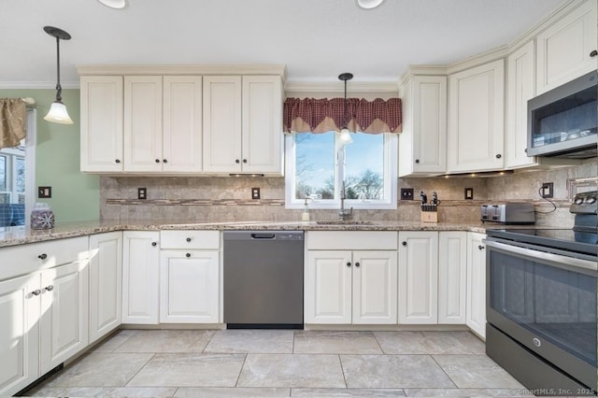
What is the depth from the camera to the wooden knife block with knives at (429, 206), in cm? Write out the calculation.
Edges: (433, 191), (434, 223)
Actual size across the view ≈ 28.9 cm
Apparent size = √((434 - 433)² + (223 - 191)²) = 32 px
Focal length ≈ 290 px
Distance = focal length · actual size / apparent size = 290 · 28.9 / 32 = 261.9 cm
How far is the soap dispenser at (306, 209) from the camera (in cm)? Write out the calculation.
Edges: (305, 198), (305, 221)
Actual size across the view ≈ 22.2 cm
Apparent size = 221 - 198 = 23 px
Distance = focal length · actual size / apparent size = 290 · 22.2 / 23 = 279.9 cm
